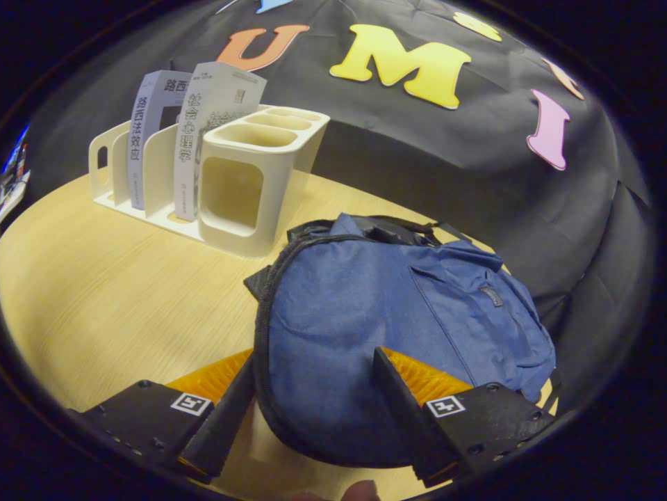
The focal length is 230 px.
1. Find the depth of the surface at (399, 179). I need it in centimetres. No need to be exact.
Its depth is about 61 cm.
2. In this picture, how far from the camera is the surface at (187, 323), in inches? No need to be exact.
Depth: 7 in.
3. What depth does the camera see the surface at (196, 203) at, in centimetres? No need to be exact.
Maybe 28 cm.
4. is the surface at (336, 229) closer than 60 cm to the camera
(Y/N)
Y.
